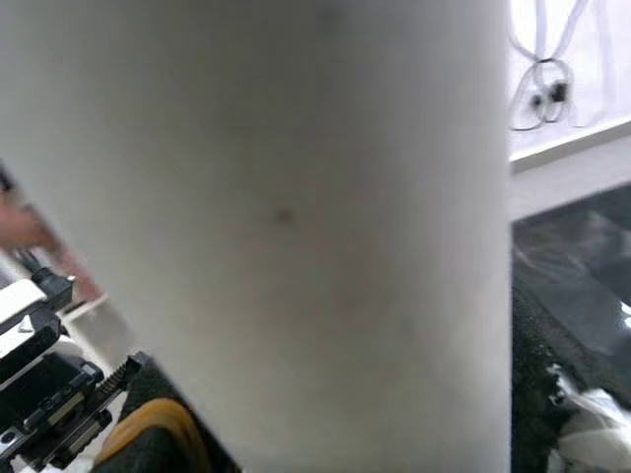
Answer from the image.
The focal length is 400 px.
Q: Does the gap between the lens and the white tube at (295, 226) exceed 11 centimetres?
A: No.
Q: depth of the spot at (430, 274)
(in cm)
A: 5.3 centimetres.
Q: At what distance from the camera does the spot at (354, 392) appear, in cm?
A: 5.9 centimetres.
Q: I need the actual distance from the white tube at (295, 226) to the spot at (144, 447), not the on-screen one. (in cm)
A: 4.4 centimetres.
